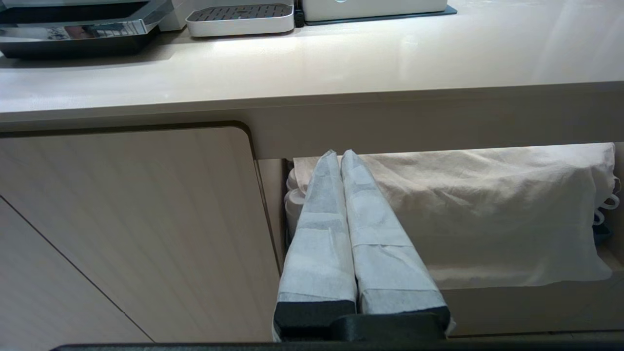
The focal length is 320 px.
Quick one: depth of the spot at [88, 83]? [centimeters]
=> About 45.0 cm.
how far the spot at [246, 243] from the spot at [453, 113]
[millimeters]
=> About 408 mm.
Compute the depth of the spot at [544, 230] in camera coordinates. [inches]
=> About 28.1 in.
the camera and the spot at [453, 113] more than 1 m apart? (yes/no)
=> No.
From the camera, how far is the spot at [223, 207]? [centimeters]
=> About 51.8 cm.
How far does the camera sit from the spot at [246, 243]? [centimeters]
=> About 58.6 cm.
